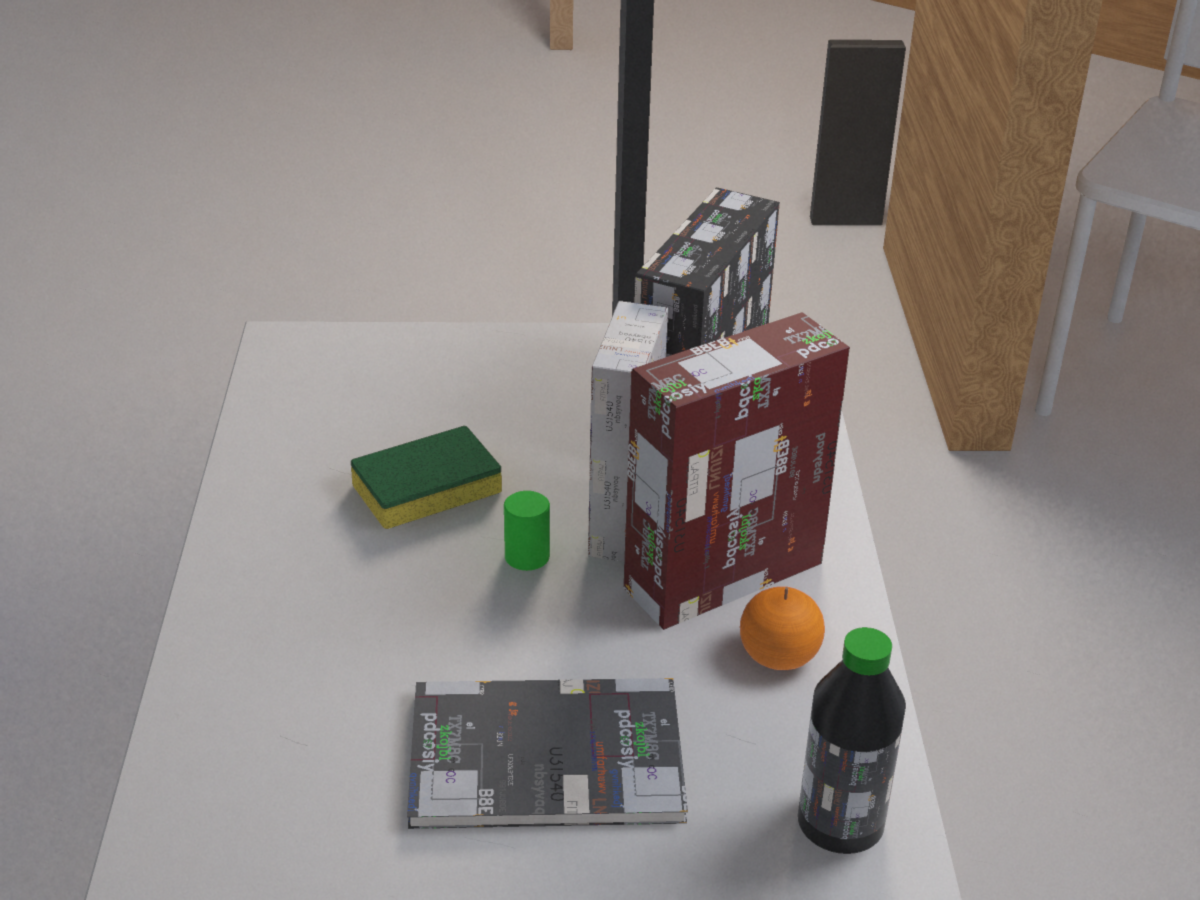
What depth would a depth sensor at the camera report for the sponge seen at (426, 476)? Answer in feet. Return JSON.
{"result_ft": 4.6}
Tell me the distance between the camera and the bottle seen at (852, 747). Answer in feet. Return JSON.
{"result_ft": 3.5}
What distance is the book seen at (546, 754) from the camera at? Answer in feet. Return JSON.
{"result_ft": 3.8}
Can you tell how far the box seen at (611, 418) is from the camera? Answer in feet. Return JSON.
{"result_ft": 4.2}
